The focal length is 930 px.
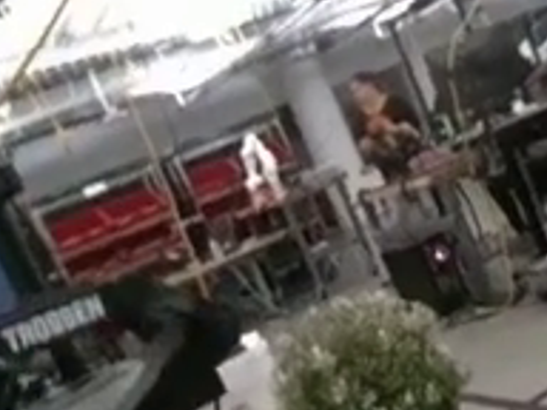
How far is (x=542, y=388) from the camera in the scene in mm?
3524

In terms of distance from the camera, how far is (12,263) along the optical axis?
119.8 cm

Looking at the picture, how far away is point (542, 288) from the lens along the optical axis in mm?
4829

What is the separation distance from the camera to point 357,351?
70.0 centimetres

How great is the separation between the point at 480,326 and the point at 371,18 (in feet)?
6.374

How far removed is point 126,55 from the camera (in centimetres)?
544.2

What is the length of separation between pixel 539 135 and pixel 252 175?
1.655 meters

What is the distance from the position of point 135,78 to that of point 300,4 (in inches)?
40.39

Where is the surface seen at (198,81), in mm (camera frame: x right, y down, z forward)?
(-391, -683, 5495)

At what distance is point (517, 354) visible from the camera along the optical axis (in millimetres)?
4123

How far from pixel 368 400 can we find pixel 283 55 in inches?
196.50

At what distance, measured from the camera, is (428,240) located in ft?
17.341

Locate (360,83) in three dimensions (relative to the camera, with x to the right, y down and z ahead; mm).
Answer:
(531, -704, 5547)

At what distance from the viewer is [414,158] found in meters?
5.433

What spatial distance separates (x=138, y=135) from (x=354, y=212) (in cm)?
127.6

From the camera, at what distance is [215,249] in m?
5.472

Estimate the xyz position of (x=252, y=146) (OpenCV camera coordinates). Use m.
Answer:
(-0.094, -0.321, 5.443)
